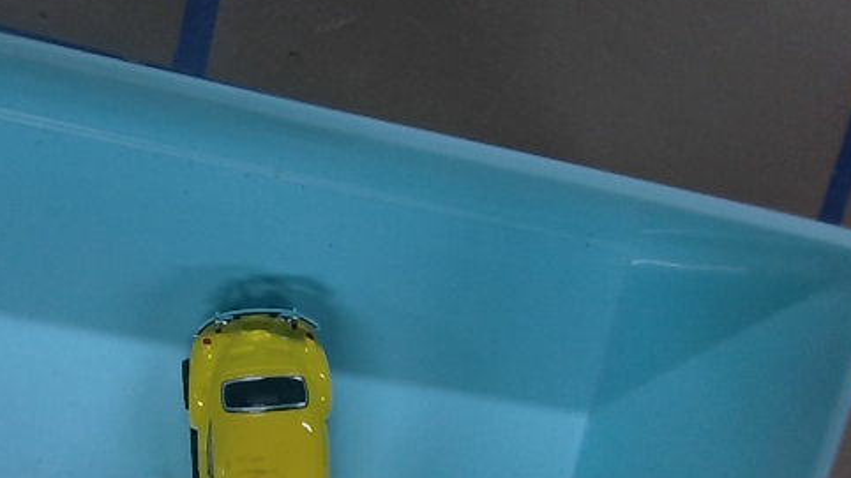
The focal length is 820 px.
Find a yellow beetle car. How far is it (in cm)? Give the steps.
Position in the image: (255, 373)
Edge pixels: (192, 472), (328, 462)
Size in pixels = sqrt((328 - 192)^2 + (472 - 462)^2) = 136 px
Physical size: about 4.3 cm
Distance from the camera = focal length * physical size / size in pixels = 820 * 4.3 / 136 = 25.9 cm
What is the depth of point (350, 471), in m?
0.287
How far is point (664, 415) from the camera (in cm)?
26.1
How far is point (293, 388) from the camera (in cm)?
24.5
